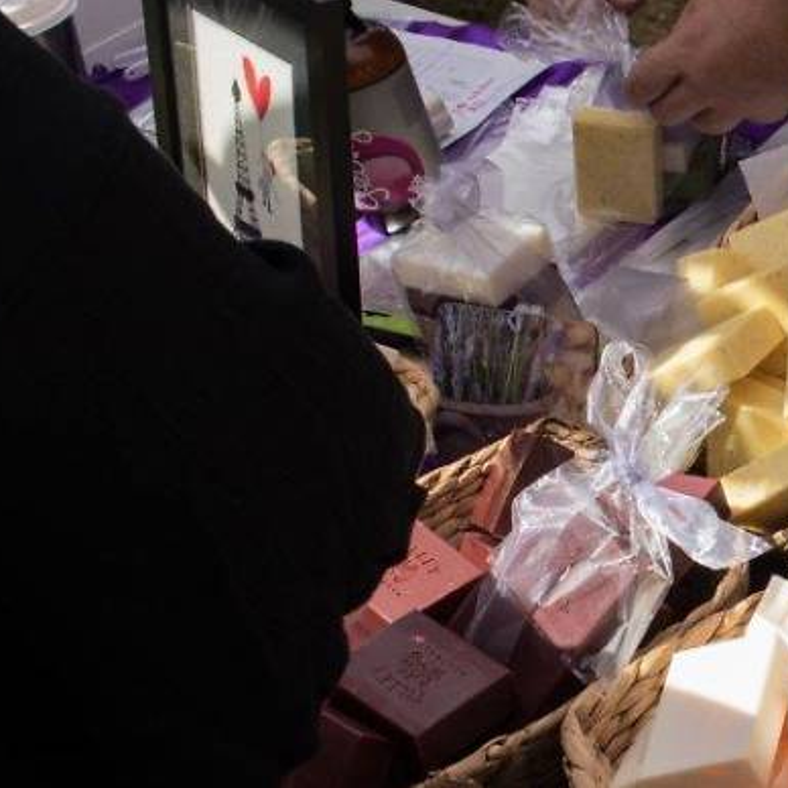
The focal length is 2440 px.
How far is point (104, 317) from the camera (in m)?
0.930
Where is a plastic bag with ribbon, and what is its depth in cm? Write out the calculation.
Location: (608, 531)
Edges: (514, 665), (689, 392)
Apparent size = √((689 - 514)² + (665 - 392)²) = 324 px
Physical size ≈ 17.7 cm
Depth = focal length · physical size / apparent size = 2440 · 17.7 / 324 = 133.3 cm
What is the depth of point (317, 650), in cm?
100.4
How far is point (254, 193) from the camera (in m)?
1.419
